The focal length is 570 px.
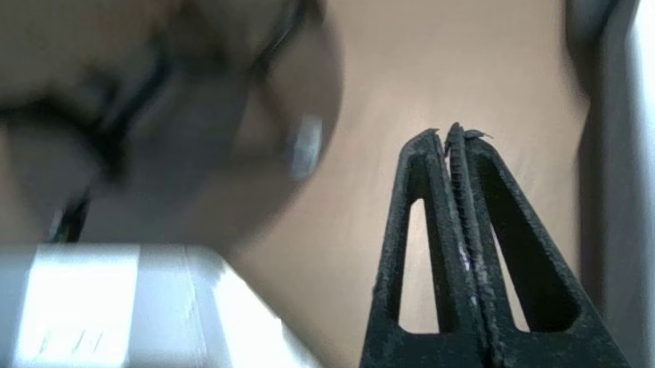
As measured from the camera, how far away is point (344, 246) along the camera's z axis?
781mm

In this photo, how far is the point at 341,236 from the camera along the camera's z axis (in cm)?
78.5

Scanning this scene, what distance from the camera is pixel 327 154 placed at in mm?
814

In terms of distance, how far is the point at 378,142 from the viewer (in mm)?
806
